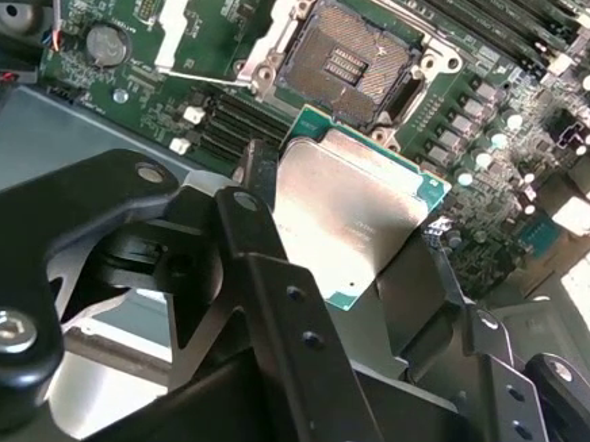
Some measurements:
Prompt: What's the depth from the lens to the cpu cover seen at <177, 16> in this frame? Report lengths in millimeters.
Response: Close to 225 millimeters.

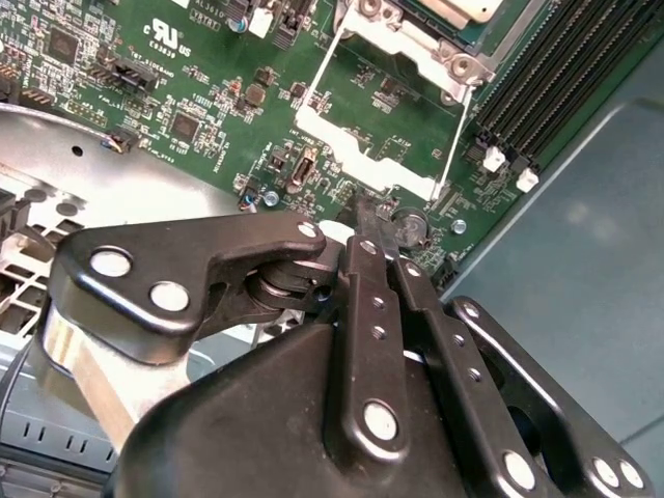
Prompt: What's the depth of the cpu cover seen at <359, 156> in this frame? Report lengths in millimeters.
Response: Close to 201 millimeters.

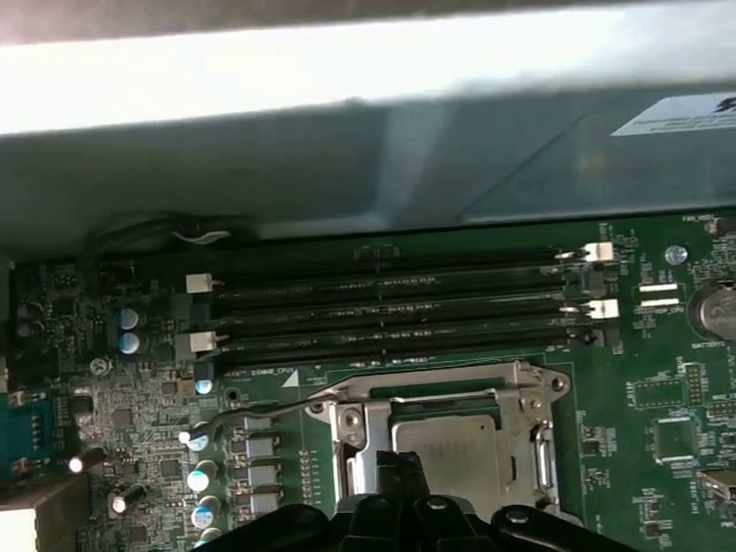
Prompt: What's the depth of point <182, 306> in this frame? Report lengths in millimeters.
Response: Close to 175 millimeters.

